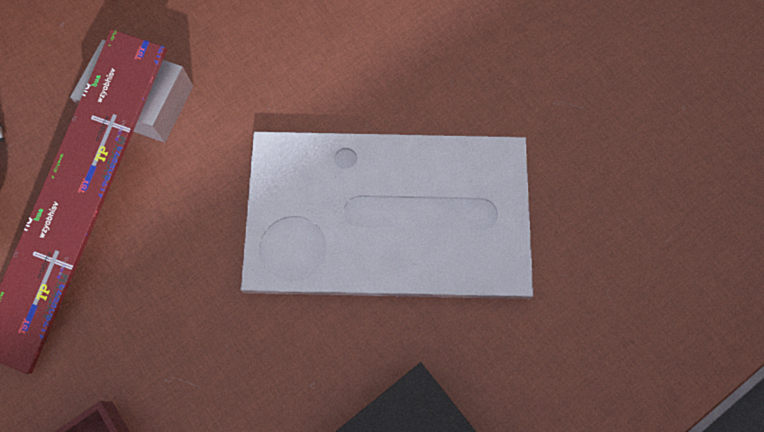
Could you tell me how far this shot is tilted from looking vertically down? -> 17 deg.
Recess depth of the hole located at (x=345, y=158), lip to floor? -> 0.005 meters.
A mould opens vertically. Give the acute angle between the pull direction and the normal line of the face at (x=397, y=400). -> 0 deg.
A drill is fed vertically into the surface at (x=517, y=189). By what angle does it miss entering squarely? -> 0 deg.
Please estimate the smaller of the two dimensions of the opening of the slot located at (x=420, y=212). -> 0.025 meters.
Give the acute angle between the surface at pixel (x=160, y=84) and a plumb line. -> 90 deg.
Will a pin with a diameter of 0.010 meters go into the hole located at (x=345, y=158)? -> Yes.
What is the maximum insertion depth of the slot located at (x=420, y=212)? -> 0.004 meters.
